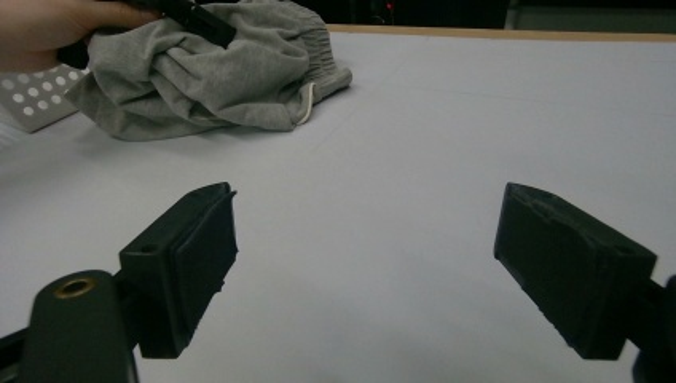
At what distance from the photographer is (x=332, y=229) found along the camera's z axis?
21.4cm

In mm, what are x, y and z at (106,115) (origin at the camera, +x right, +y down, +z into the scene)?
(-219, -71, 326)

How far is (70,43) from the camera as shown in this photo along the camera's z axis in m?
0.301

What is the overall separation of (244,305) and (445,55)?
35.3 cm

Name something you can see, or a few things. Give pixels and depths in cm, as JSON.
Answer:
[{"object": "garment", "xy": [216, 72], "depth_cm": 28.3}]

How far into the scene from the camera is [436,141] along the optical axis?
0.271 meters

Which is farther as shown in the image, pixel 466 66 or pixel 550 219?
pixel 466 66

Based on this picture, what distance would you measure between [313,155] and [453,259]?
0.140 m

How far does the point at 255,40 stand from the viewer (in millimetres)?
318

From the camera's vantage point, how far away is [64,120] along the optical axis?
1.309ft

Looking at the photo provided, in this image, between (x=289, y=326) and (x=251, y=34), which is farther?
(x=251, y=34)

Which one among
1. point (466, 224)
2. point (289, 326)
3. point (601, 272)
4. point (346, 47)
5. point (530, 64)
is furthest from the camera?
point (346, 47)

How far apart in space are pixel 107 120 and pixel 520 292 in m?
0.364

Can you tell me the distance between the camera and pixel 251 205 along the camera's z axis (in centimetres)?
24.3

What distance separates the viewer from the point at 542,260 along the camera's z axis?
79mm

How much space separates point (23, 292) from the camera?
0.209 m

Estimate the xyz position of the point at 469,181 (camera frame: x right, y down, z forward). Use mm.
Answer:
(88, -7, 231)
